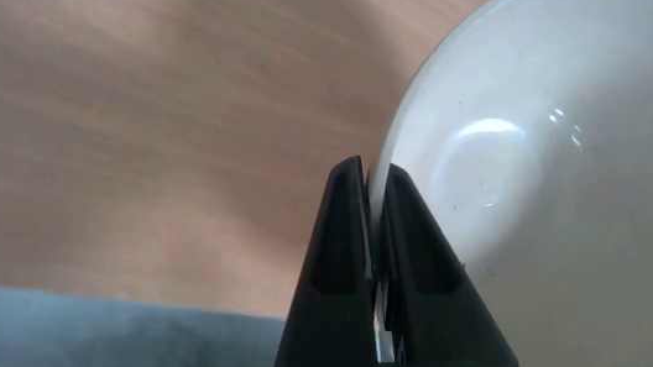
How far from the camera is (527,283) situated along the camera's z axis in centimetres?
16.5

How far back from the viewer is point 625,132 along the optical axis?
15.4 cm

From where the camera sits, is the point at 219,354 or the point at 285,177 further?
the point at 219,354

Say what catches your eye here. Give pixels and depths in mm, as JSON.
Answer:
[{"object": "big cream round bowl", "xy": [563, 151], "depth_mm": 164}]

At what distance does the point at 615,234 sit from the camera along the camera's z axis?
0.521 feet

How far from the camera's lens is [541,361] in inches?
5.85

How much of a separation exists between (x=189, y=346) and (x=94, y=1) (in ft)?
2.745

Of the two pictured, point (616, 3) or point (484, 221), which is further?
point (484, 221)

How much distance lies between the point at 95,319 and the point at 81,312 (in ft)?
0.099

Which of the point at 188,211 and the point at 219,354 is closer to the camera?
the point at 188,211

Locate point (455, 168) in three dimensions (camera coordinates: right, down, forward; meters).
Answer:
(0.052, -0.006, 0.162)

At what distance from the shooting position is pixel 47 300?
74.9cm

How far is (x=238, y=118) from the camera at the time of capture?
0.520 ft

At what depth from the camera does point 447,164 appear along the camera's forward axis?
0.161 m

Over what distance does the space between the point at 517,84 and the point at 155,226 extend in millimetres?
139

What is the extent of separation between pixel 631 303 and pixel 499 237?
55 mm

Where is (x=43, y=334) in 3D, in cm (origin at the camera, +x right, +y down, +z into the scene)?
(-51.8, 27.7, 73.7)

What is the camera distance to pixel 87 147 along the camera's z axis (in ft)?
0.425
